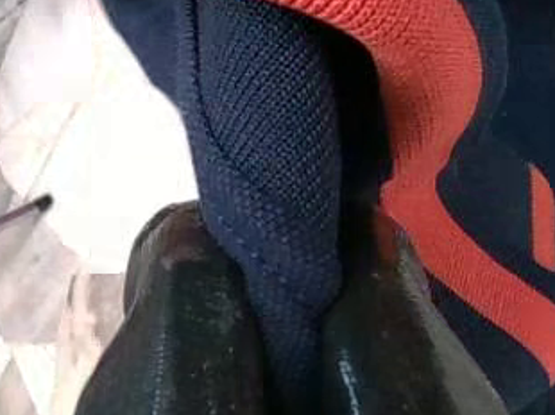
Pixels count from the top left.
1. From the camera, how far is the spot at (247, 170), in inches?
approximately 2.7 inches
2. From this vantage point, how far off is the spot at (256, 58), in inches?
approximately 2.7 inches
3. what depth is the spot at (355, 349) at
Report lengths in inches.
approximately 2.5 inches
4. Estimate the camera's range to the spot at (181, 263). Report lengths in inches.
approximately 2.6 inches
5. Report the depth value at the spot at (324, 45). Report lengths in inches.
approximately 2.8 inches
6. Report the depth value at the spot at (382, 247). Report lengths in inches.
approximately 2.9 inches
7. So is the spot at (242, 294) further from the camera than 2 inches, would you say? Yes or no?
yes
